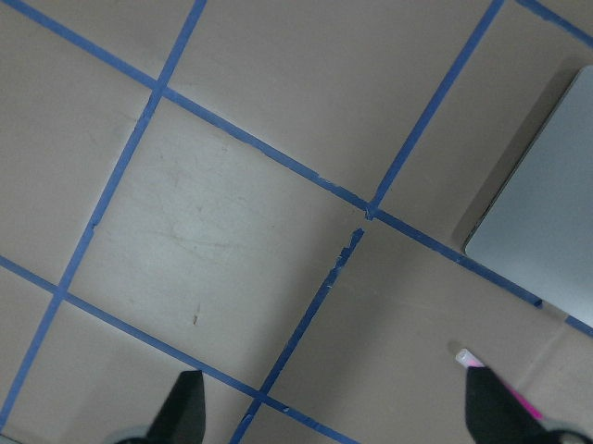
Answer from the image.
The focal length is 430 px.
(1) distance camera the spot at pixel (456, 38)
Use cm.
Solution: From the lens, the spot at pixel (456, 38) is about 40.3 centimetres away.
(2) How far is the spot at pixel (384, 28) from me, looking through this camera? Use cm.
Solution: The distance from the camera to the spot at pixel (384, 28) is 40.3 centimetres.
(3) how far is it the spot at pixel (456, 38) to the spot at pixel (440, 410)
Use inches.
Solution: The spot at pixel (456, 38) and the spot at pixel (440, 410) sit about 15.2 inches from each other.
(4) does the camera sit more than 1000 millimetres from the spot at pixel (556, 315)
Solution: No.
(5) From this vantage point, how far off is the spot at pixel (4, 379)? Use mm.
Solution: The spot at pixel (4, 379) is at a depth of 476 millimetres.
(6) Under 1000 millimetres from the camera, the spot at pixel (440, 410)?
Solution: Yes.
